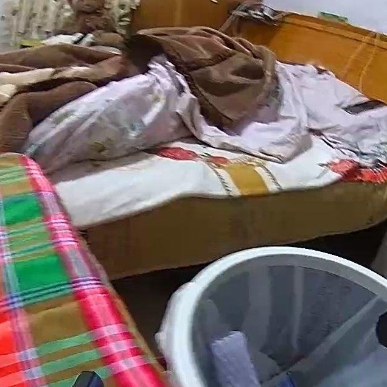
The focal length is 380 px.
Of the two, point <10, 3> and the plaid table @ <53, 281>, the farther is point <10, 3>.
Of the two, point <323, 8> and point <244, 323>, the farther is point <323, 8>.
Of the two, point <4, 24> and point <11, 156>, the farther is point <4, 24>.
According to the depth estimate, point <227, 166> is 80.7cm from the camera.
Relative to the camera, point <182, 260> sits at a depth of 72.4cm.
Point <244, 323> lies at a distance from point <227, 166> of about 49.2cm.
